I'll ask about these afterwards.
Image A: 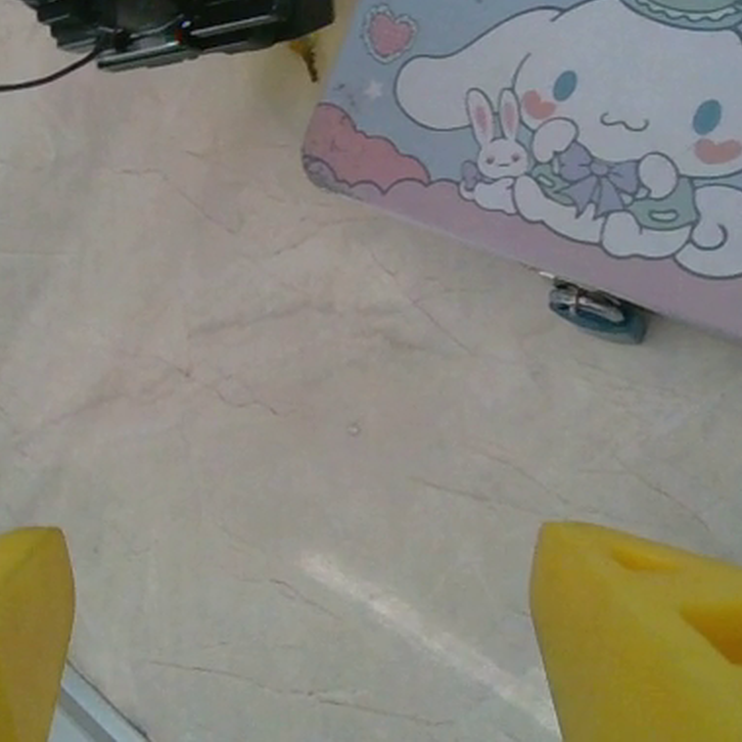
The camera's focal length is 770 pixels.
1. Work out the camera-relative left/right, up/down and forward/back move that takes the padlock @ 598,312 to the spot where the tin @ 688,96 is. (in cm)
right by 0.1, up by 5.3 and back by 5.1
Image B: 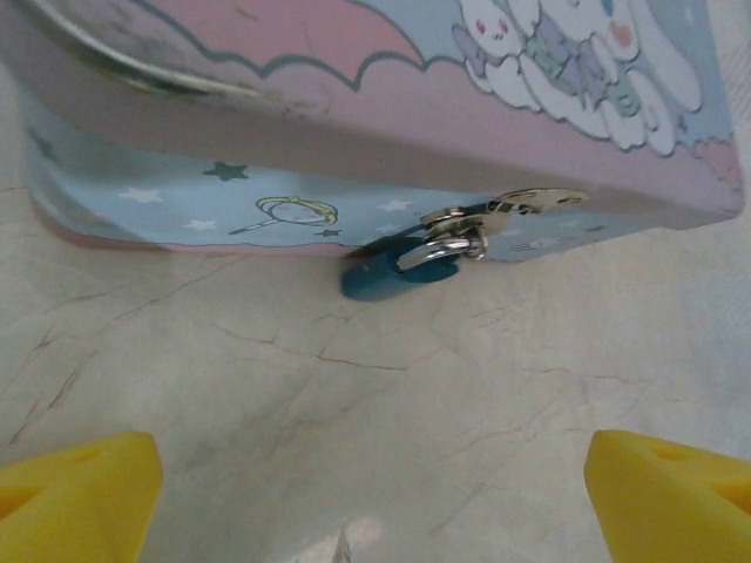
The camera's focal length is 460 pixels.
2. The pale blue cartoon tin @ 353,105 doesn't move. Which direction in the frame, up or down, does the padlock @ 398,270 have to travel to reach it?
up
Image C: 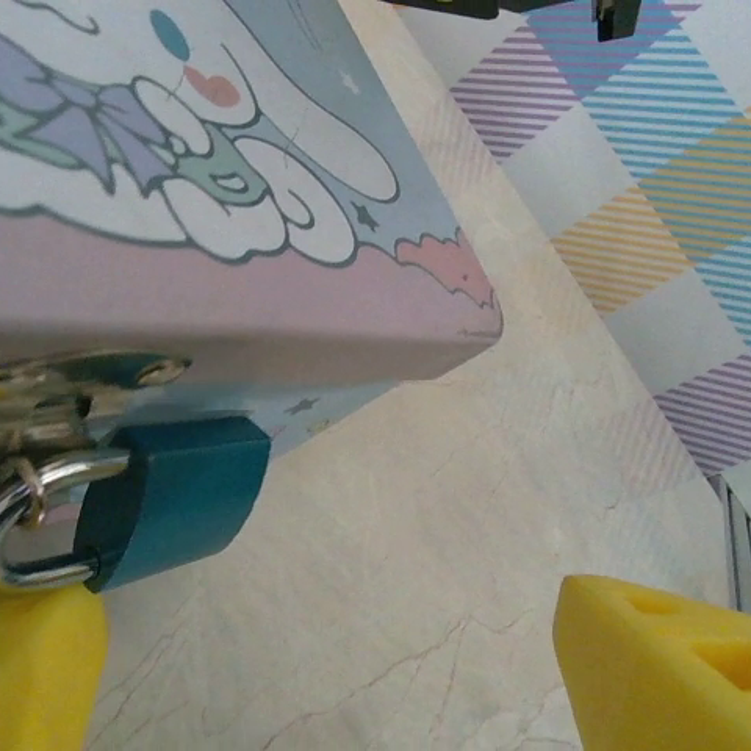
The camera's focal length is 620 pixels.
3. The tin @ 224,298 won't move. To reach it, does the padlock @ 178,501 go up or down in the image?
up
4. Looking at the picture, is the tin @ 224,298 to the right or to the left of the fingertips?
left
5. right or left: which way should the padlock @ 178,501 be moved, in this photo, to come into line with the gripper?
right
